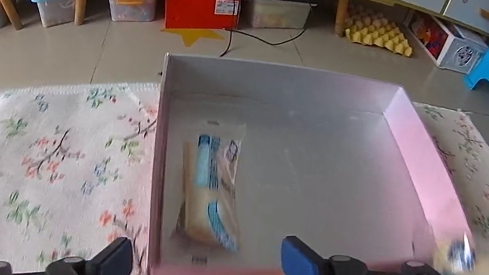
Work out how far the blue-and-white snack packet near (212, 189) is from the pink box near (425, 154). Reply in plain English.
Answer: Roughly 21.2 cm.
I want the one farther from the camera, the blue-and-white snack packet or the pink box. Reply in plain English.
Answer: That would be the pink box.
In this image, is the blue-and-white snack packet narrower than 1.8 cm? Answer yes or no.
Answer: no
